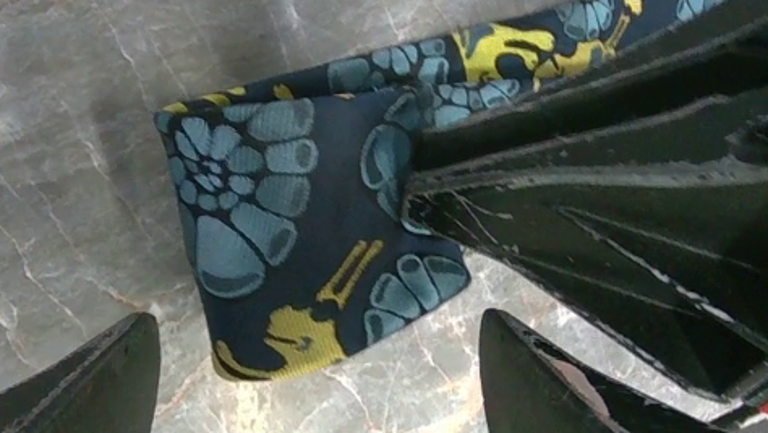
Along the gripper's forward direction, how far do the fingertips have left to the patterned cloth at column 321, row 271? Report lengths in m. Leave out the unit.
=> 0.007
